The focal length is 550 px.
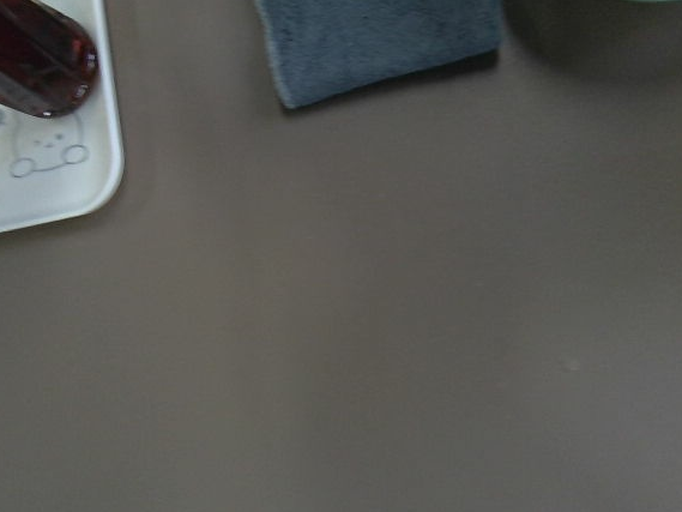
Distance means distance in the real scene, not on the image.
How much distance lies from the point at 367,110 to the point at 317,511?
241 mm

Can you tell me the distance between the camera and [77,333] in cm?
37.5

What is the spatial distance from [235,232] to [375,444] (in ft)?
0.505

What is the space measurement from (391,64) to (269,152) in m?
0.089

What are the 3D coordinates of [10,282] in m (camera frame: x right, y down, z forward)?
(-0.234, 0.019, 0.388)

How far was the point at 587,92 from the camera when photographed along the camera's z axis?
298mm

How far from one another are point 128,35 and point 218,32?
0.211 ft

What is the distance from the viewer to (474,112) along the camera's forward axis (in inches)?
12.25

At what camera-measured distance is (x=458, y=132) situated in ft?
1.026

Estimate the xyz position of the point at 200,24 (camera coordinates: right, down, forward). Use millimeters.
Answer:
(-88, -146, 351)

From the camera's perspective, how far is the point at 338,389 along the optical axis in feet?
1.080

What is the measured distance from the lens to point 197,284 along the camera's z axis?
13.87 inches

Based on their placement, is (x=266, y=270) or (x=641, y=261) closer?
(x=641, y=261)

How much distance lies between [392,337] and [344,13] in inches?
7.50

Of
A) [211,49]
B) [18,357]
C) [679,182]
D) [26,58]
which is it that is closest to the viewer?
[679,182]

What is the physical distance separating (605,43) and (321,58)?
15.5cm

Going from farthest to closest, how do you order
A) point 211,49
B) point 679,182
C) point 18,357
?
1. point 18,357
2. point 211,49
3. point 679,182

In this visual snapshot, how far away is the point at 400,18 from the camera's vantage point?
0.318m

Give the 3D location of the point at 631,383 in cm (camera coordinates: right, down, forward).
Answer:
(15.2, 6.7, 29.1)

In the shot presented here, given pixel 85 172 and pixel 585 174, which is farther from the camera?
pixel 85 172

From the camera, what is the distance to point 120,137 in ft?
1.194

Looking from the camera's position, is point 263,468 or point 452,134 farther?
point 263,468

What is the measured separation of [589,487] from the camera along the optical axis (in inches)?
11.63
